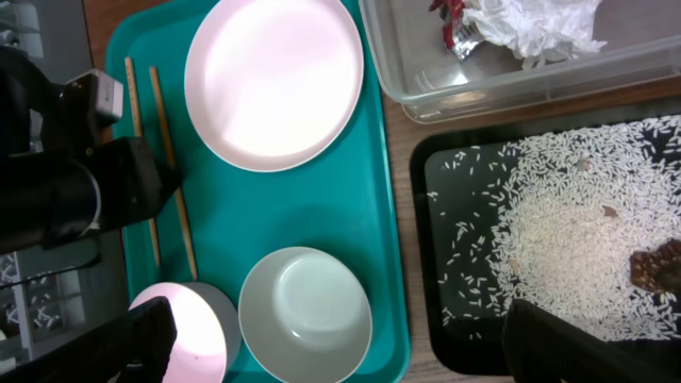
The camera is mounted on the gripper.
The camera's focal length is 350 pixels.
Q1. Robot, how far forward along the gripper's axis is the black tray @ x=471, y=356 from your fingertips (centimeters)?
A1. 13.9 cm

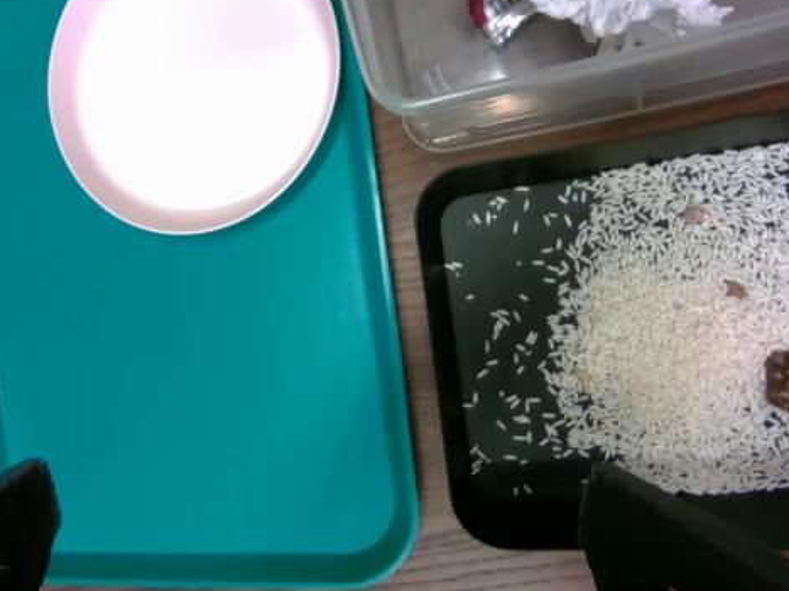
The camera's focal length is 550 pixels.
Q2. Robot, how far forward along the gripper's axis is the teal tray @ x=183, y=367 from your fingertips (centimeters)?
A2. 22.4 cm

